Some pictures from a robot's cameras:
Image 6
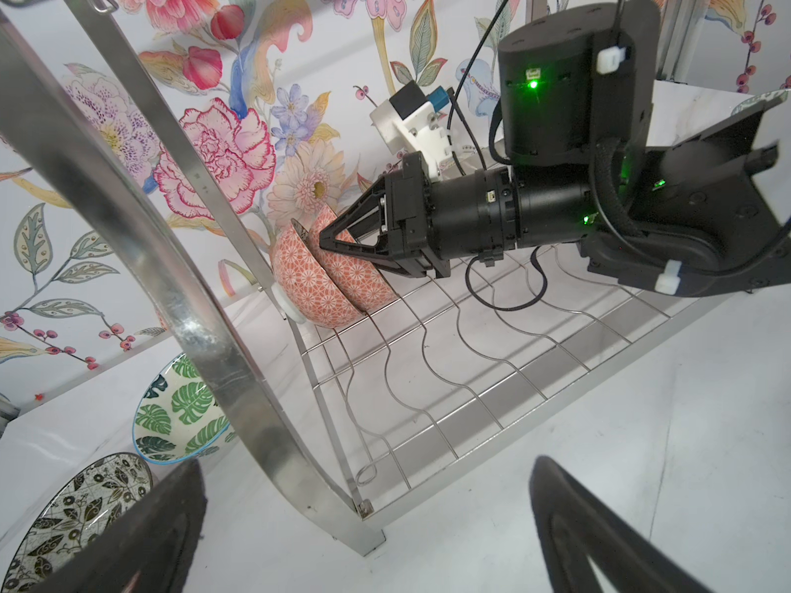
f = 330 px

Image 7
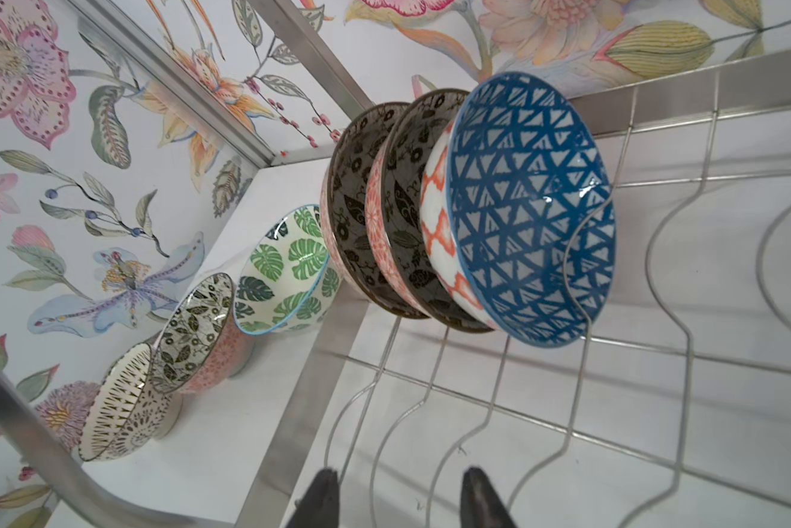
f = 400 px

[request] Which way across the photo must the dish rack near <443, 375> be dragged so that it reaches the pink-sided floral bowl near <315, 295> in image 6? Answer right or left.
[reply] left
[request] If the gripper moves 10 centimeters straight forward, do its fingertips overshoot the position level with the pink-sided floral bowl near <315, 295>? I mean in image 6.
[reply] no
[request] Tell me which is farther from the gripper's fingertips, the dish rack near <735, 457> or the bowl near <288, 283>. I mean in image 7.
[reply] the bowl
